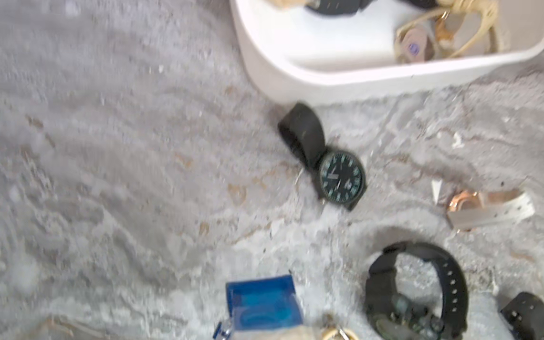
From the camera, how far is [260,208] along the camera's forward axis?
23.4cm

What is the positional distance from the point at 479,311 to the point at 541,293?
6.7cm

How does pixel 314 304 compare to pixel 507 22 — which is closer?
pixel 314 304

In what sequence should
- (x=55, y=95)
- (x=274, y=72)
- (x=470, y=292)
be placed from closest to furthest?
(x=274, y=72) → (x=55, y=95) → (x=470, y=292)

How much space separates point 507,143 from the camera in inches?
11.46

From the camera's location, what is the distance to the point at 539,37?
0.234 m

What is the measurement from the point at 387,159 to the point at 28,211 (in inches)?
10.10

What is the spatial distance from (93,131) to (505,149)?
34.0 centimetres

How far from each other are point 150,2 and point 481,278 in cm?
33.3

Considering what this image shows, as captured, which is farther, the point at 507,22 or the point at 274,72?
the point at 507,22

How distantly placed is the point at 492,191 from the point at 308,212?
172 mm

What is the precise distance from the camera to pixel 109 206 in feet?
0.704

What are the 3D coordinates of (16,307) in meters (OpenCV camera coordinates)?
(-0.154, 0.078, 0.191)

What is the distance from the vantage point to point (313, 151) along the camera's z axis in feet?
0.764

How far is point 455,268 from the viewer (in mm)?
234

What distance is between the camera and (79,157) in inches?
8.57

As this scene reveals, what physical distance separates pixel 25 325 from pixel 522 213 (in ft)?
1.030

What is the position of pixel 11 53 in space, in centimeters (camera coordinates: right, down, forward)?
(-17.1, -7.1, 22.4)

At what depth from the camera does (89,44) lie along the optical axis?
23.6cm

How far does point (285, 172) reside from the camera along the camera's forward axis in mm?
243

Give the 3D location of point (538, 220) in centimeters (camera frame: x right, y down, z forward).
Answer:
(24.2, 4.3, 28.1)

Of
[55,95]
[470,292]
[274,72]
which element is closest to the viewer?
[274,72]

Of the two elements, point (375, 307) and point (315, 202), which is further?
point (315, 202)
